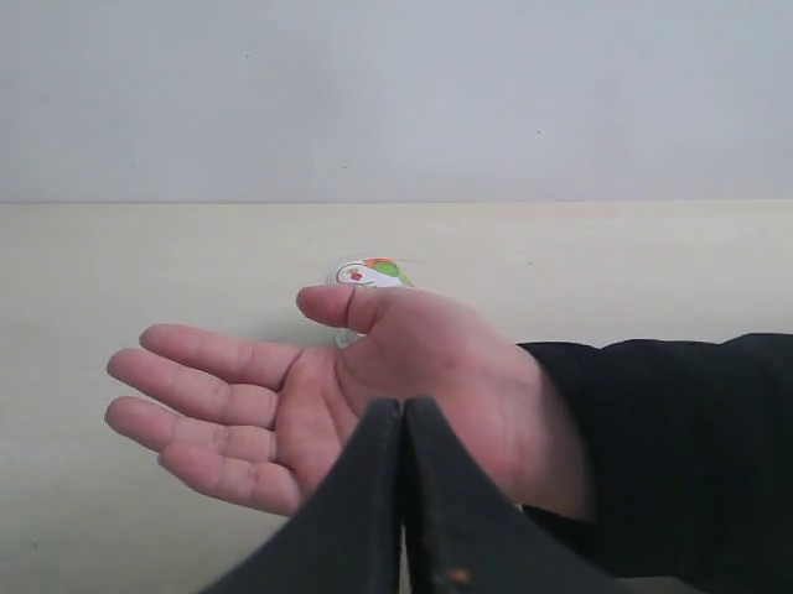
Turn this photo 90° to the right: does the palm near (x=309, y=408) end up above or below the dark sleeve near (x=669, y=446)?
Above.
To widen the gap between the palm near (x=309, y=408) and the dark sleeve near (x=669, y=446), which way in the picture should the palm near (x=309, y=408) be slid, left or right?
Left.
